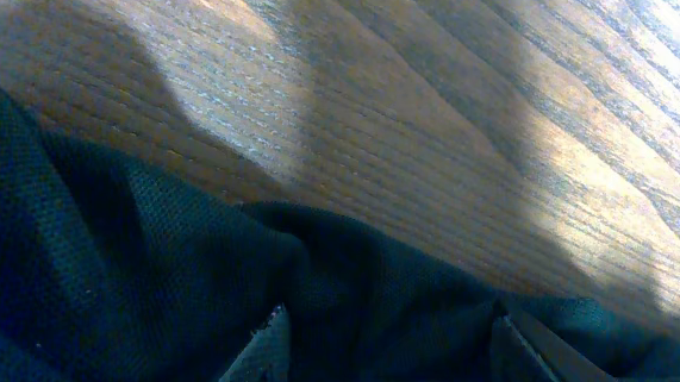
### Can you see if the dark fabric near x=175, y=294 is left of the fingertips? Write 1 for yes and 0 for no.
1

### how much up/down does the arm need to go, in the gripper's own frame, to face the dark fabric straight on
Offset is 0.5 in up.

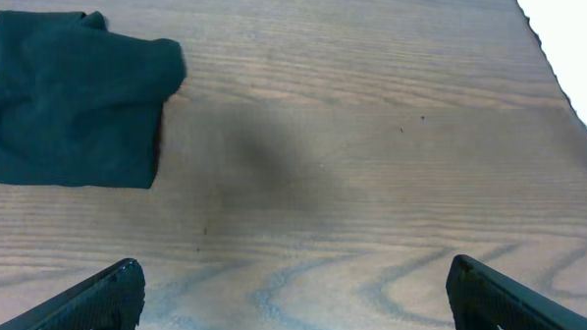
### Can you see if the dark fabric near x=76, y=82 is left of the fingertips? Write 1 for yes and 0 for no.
1

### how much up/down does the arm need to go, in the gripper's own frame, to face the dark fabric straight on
Offset is 0.2 in up.

